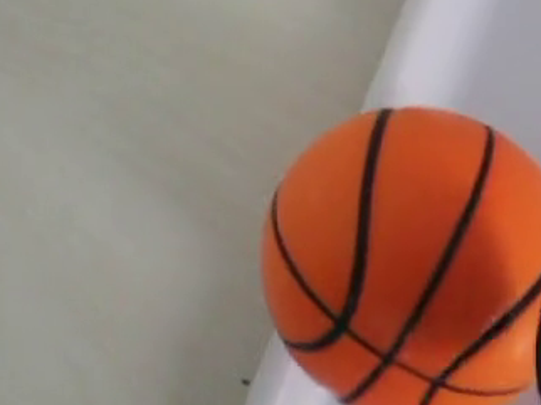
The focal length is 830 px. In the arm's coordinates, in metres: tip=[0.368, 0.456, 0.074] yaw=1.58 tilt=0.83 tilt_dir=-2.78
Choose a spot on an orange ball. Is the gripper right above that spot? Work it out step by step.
Orange ball: pixel (412, 259)
Going straight down, the gripper lands at: (310, 328)
Error right in the image ≈ 0.019 m
Error up in the image ≈ 0.010 m
Image right, in the arm's axes = (cos(yaw), sin(yaw)) = (cos(1.58), sin(1.58)) = (-0.009, 1.000)
Image up, in the arm's axes = (-sin(yaw), cos(yaw)) = (-1.000, -0.009)
Move = error right · image right + error up · image up = 0.019 · (-0.009, 1.000) + 0.010 · (-1.000, -0.009) = (-0.010, 0.019) m
Goal = tip + move = (0.368, 0.456) + (-0.010, 0.019) = (0.358, 0.475) m
Distance to move = √((-0.010)² + 0.019²) = 0.021 m
Lined up (within 0.02 m)? 0.021 ≥ 0.02, so no
